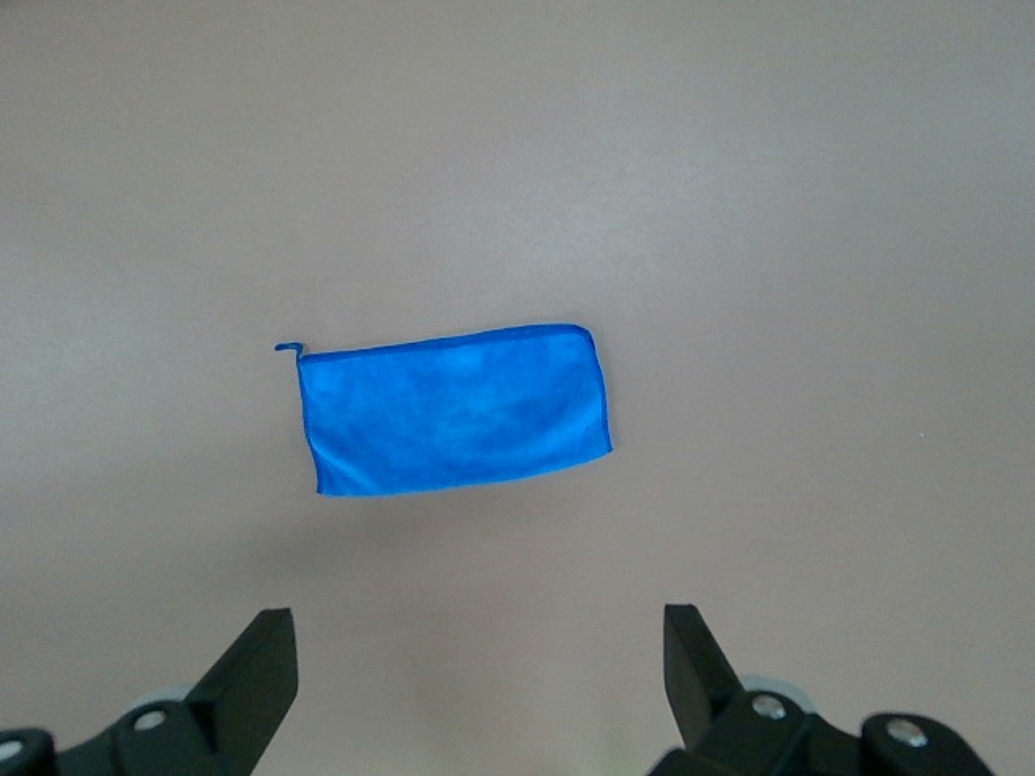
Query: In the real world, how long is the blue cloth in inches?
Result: About 11.8 inches
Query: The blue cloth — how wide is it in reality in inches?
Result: About 5.8 inches
